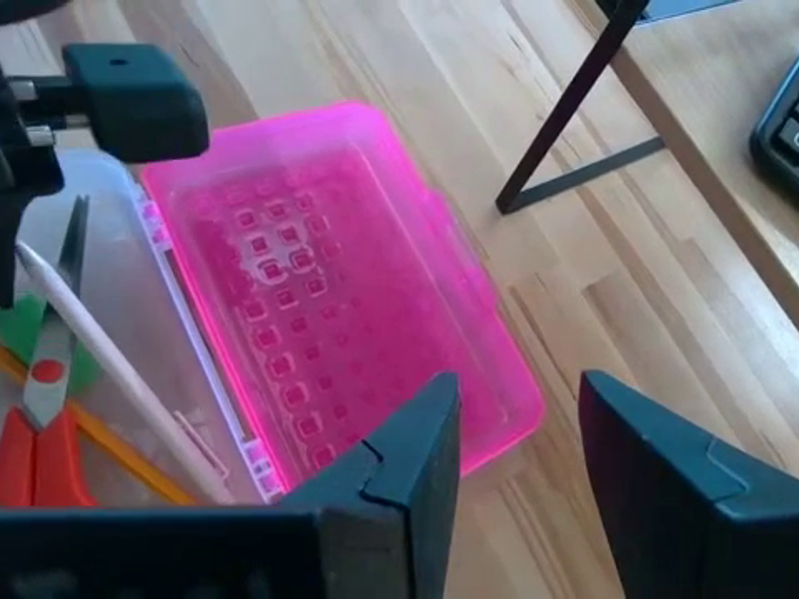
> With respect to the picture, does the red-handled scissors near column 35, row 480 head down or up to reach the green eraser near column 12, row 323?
up
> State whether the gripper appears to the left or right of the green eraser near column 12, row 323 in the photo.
right
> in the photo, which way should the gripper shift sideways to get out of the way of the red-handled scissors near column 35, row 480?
right
